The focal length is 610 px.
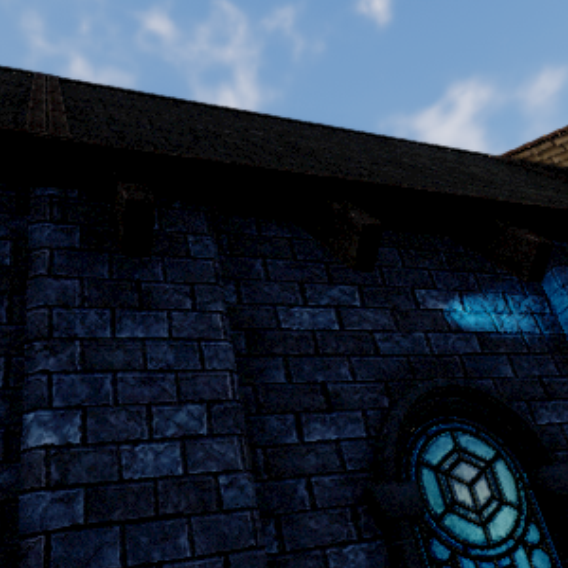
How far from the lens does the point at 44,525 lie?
101 inches

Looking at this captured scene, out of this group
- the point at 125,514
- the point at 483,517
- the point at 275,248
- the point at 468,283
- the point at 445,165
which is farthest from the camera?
the point at 445,165

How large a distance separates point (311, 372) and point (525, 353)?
1.79 meters

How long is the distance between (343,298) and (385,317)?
0.32 meters

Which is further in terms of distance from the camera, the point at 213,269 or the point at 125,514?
the point at 213,269

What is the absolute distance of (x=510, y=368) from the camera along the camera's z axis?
426cm

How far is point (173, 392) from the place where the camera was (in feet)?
10.1

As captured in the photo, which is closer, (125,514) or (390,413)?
(125,514)

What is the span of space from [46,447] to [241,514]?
0.92 m

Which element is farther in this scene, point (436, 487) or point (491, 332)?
point (491, 332)

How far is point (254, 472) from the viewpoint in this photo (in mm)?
3193

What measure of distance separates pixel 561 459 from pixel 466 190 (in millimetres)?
2216

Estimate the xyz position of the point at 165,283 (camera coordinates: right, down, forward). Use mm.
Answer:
(-648, 3, 3472)

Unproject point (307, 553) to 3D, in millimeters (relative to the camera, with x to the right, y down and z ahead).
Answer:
(129, 1382, 3020)

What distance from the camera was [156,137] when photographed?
4285 mm

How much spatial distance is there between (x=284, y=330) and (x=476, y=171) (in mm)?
3750

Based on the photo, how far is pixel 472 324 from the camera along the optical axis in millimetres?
4393

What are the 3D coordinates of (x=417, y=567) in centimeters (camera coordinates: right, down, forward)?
(70, 148, 303)

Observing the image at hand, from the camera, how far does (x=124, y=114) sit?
17.1 feet

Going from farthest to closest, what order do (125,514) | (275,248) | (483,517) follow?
1. (275,248)
2. (483,517)
3. (125,514)

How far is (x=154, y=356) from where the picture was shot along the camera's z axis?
10.4 feet

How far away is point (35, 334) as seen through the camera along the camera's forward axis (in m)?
3.06

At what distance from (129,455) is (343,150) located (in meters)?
3.96
